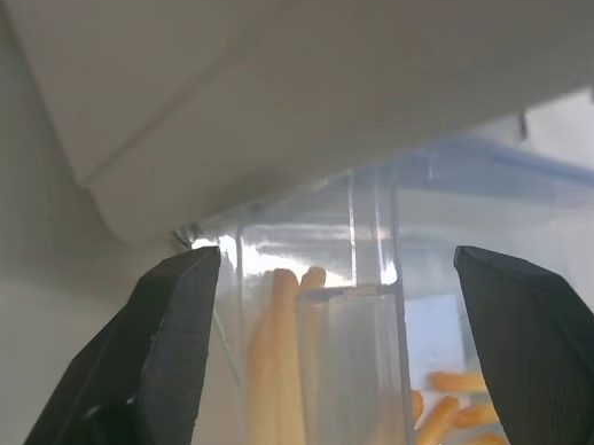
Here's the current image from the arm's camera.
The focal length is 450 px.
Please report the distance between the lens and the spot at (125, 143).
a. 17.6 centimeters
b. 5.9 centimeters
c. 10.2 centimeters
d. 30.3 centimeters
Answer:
c
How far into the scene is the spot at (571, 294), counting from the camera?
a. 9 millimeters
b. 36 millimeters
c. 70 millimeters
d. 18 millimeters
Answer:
c
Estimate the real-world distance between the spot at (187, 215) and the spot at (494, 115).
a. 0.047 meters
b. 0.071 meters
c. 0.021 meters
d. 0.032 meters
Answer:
b
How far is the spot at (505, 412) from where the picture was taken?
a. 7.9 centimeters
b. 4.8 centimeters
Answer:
a
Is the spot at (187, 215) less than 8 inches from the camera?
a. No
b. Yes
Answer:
b
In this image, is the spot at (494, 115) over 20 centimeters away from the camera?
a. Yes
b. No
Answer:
b
